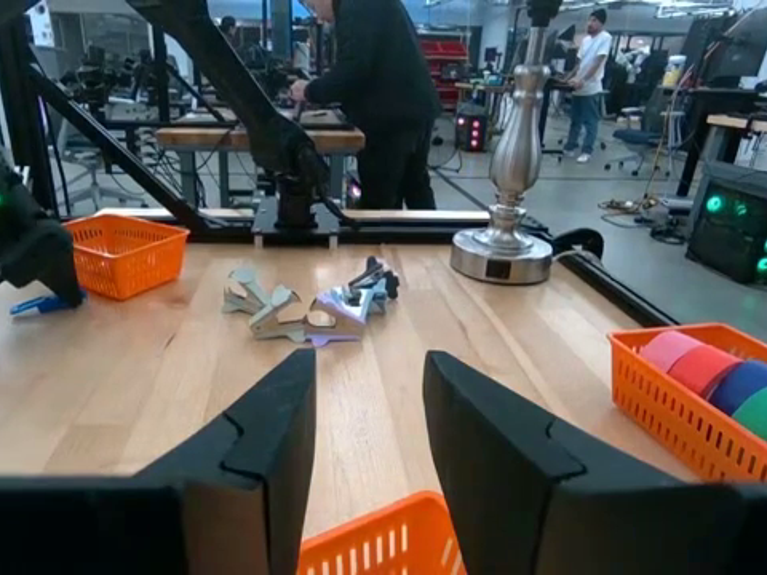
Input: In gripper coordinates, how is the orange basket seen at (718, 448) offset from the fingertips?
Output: 0.235 m right, 0.153 m down, 0.173 m forward
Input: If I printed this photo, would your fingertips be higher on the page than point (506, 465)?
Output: yes
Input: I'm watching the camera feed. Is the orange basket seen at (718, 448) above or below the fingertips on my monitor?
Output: below
